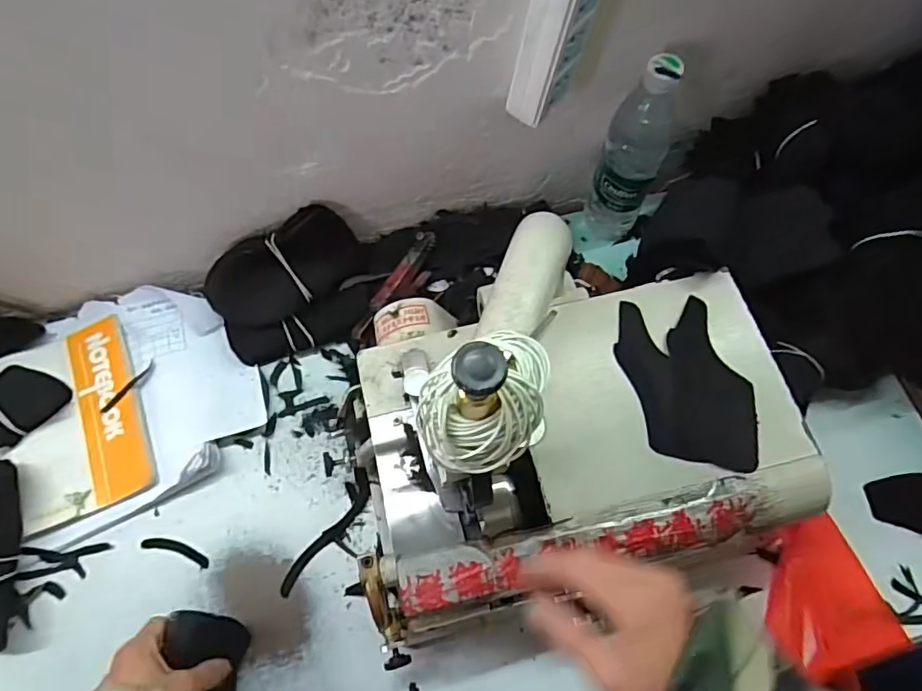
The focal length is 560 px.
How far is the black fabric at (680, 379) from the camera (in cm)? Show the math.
Endpoints: (687, 298), (755, 470)
Actual span ≈ 15.4 cm
Span in the image = √((755 − 687)² + (470 − 298)²) = 185 px
Depth = focal length × actual span ÷ span in the image = 560 × 15.4 ÷ 185 = 46.6 cm
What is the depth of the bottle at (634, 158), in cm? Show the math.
Endpoints: (667, 52), (604, 240)
Actual span ≈ 21.1 cm
Span in the image = √((667 − 604)² + (240 − 52)²) = 198 px
Depth = focal length × actual span ÷ span in the image = 560 × 21.1 ÷ 198 = 59.7 cm
